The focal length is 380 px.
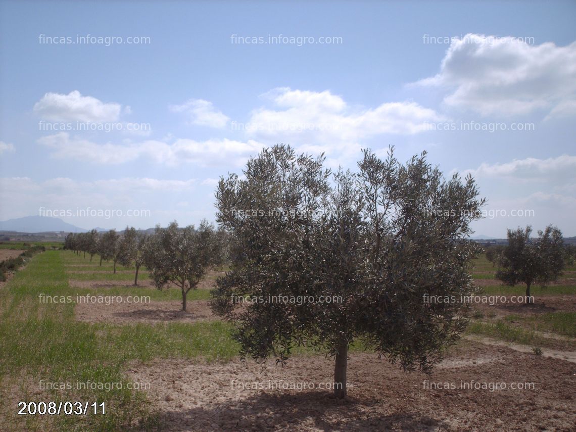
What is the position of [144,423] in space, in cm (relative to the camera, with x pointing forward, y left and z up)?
(815, 307, -442)

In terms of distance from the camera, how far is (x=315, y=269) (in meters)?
7.78

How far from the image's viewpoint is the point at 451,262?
27.7 feet

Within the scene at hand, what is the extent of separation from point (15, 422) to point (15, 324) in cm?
1052

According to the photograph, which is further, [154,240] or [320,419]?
[154,240]

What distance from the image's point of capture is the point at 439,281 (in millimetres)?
8016

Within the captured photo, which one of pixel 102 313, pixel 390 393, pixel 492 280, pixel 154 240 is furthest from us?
pixel 492 280

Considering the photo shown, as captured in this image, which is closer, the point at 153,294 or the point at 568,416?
the point at 568,416

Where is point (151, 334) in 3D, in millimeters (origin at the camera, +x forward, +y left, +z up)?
(16281, 5825, -5060)

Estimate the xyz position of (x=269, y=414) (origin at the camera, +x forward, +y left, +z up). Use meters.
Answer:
(9.16, 0.45, -4.76)

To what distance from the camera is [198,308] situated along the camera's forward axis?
88.1 feet

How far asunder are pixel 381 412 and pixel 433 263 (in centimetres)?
406

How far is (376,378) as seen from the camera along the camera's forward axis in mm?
12227

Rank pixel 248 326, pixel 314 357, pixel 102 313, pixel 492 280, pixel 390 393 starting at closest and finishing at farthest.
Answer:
pixel 248 326, pixel 390 393, pixel 314 357, pixel 102 313, pixel 492 280

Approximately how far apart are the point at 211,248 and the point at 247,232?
17.7 m

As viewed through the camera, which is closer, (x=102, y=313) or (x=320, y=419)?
(x=320, y=419)

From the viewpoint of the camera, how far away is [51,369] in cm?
1096

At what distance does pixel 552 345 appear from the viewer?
16.5 m

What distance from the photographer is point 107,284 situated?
38938 mm

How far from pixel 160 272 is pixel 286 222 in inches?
782

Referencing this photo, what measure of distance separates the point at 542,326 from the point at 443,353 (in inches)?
392

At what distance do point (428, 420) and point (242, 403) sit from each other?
455 centimetres

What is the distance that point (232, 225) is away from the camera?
354 inches
